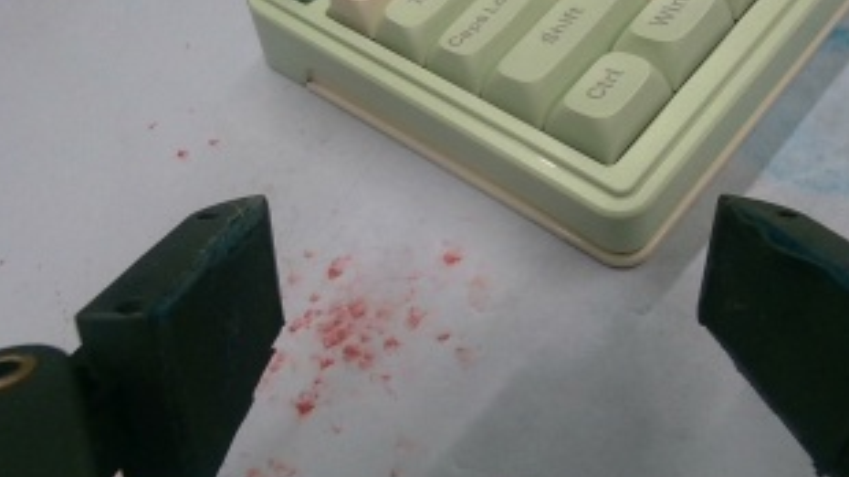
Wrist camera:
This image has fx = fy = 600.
To move the keyboard @ 573,67 toward the middle of the image, do I slide it left or right? left
Where would you grab the keyboard @ 573,67, its left or right side, to pull it out toward the nearest side edge of the image? right
Which way, right or left, should the Ctrl key @ 620,94 be pushed, as seen from the camera, to bring it to the middle of the picture? left
